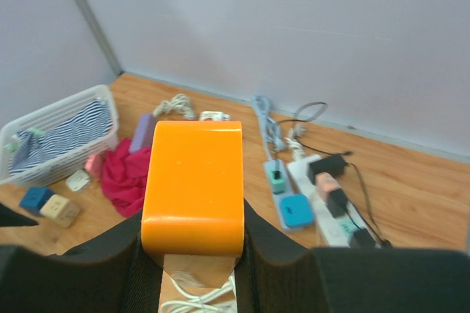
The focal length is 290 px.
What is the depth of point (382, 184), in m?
0.611
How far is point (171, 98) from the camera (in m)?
0.958
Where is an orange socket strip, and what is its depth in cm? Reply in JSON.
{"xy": [194, 199], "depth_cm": 9.0}
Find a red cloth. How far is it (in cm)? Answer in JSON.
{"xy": [125, 166], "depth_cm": 76.0}
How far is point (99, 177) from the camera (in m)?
0.769
